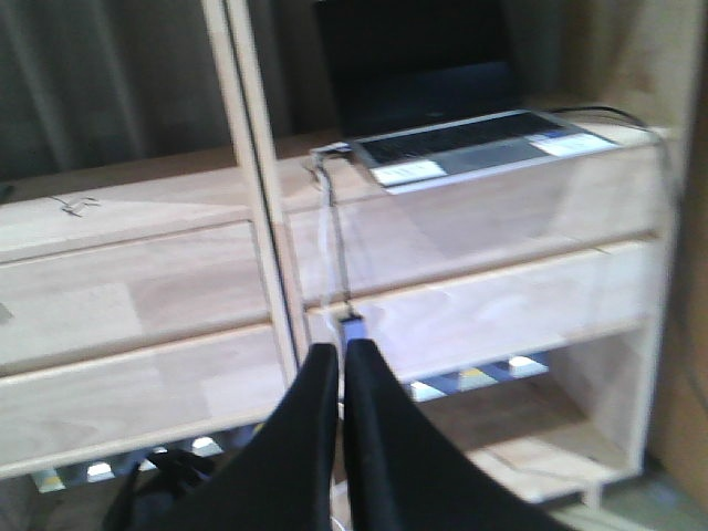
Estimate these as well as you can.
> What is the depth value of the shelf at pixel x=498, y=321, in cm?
83.3
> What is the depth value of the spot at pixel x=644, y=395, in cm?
98.8
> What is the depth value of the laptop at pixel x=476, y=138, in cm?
77.7
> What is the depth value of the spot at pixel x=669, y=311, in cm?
104.3
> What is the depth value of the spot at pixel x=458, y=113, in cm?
87.8
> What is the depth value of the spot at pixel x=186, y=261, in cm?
69.0
